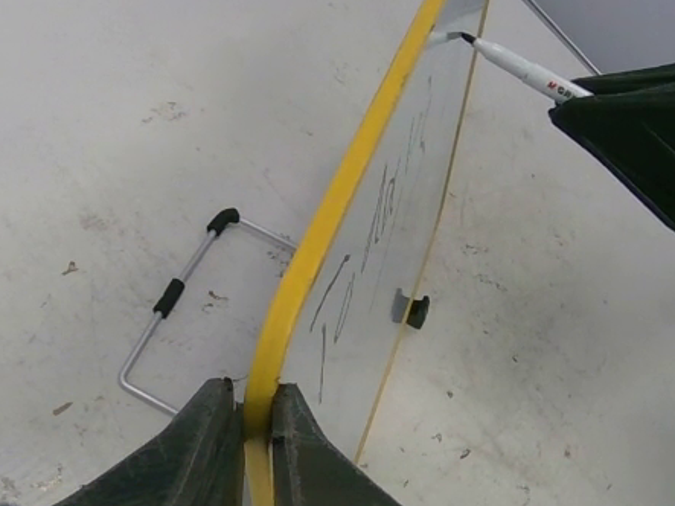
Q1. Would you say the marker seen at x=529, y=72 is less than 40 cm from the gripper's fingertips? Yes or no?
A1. Yes.

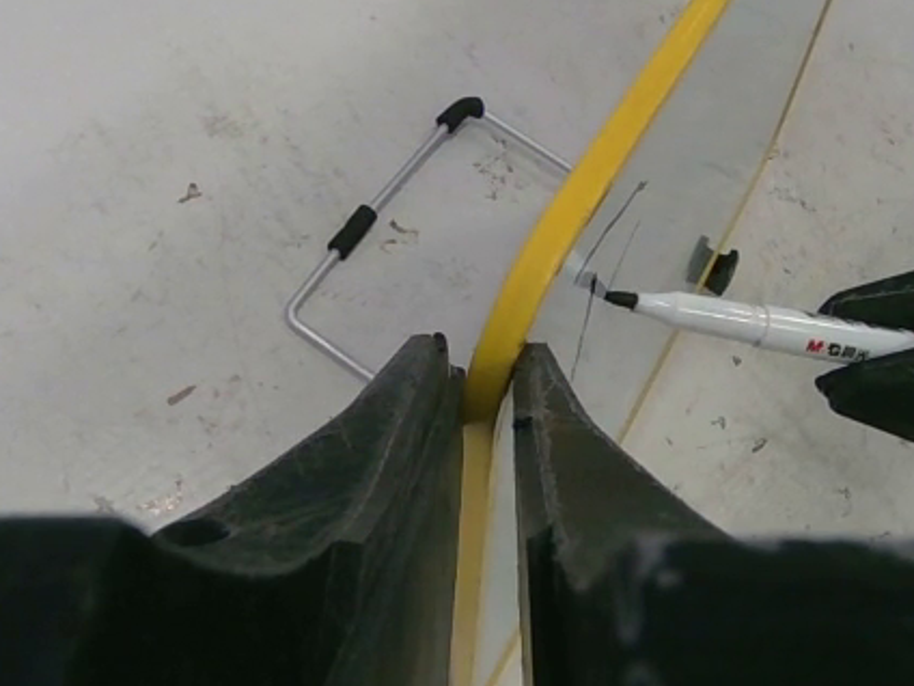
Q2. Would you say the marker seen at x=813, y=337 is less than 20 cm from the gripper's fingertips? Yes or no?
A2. Yes.

